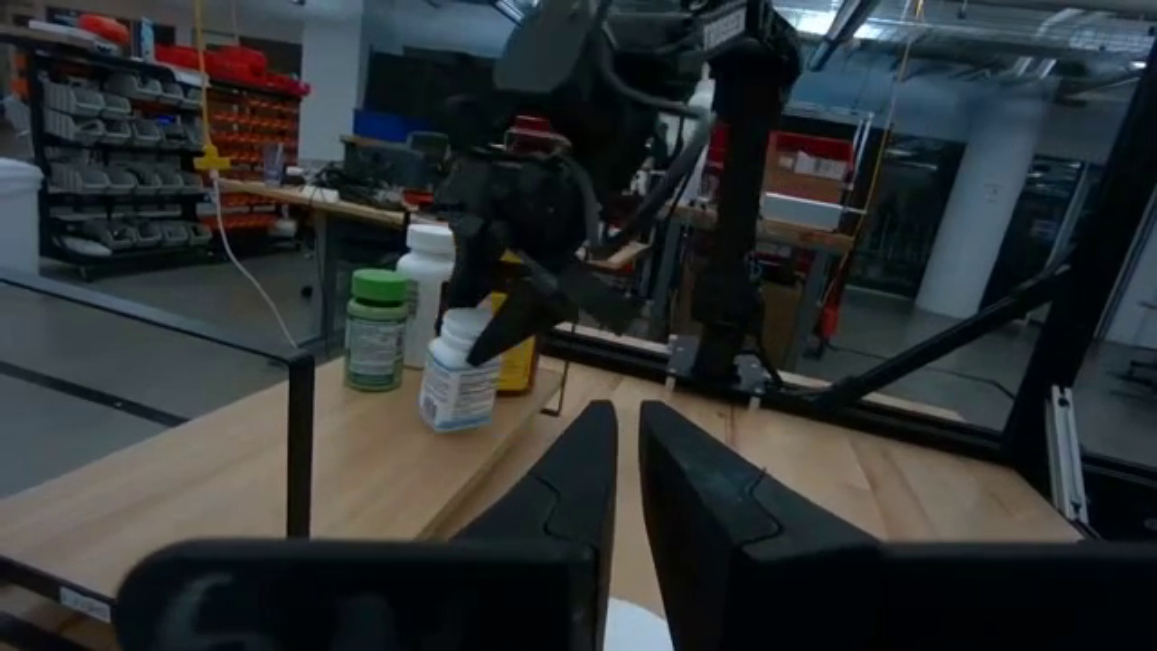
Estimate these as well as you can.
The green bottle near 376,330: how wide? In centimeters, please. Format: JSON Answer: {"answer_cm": 4.7}
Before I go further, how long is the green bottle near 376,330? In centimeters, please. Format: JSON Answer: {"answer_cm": 10.1}
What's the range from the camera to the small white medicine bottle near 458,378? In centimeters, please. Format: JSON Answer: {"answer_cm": 43.0}
